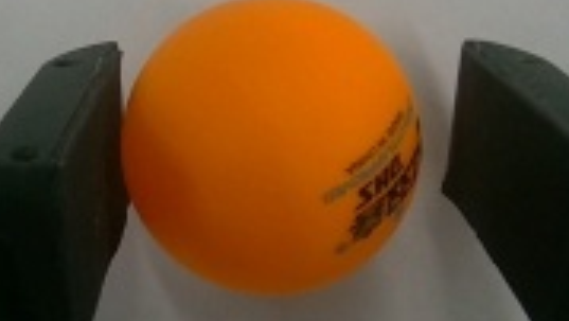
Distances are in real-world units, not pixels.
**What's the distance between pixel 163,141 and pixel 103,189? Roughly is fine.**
Just about 1 cm.

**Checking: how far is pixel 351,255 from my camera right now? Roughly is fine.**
The camera is 8 cm from pixel 351,255.

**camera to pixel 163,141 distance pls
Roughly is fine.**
Roughly 8 cm.

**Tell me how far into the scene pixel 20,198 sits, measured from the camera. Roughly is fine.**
About 7 cm.

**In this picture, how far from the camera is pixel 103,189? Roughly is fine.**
It's about 8 cm away.

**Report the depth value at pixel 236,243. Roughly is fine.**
It's about 8 cm away.

